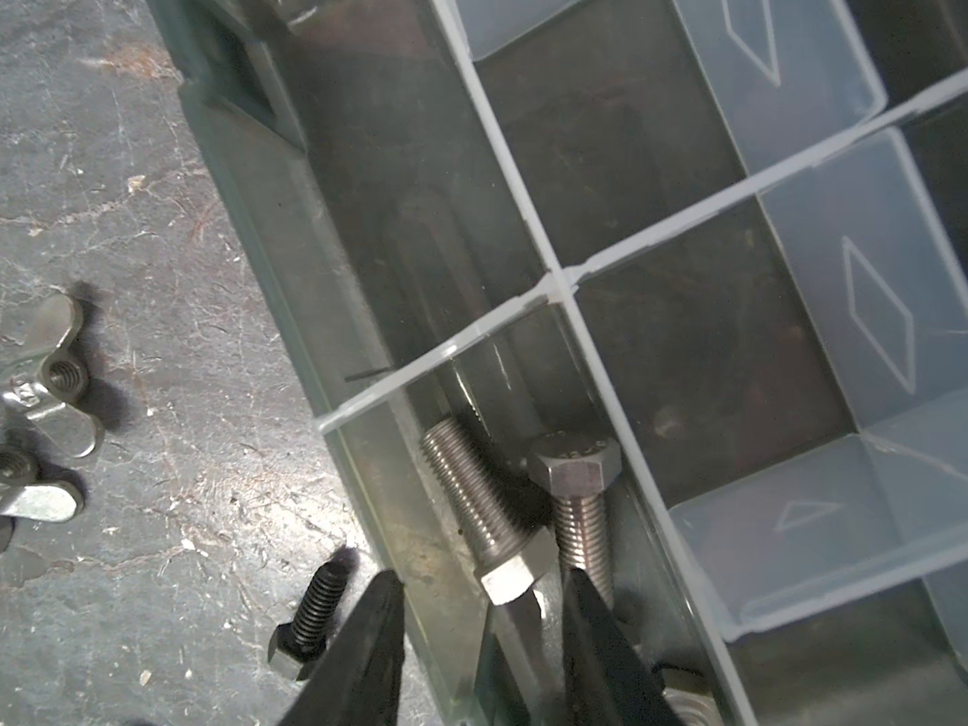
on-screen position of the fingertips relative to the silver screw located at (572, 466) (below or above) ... below
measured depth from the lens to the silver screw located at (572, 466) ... 5 inches
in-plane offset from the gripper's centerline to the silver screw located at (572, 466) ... 1 inch to the right; 0 inches up
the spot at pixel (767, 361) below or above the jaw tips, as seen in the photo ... above
